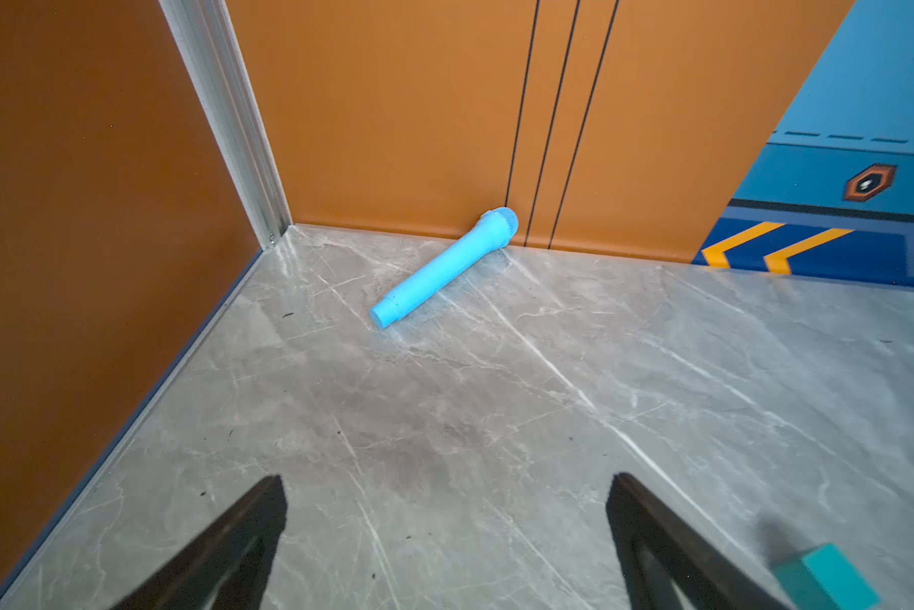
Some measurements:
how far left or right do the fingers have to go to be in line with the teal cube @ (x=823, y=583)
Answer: 23.5 cm to the right
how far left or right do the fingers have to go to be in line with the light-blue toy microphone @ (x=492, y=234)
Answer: 6.2 cm to the right
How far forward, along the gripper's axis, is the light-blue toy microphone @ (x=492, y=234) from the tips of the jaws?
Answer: Approximately 36.2 cm
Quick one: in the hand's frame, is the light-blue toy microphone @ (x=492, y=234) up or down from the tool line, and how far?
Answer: 3.8 cm down
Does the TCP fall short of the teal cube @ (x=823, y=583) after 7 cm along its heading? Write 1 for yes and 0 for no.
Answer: 0
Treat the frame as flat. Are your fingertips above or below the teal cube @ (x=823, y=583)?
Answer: Above
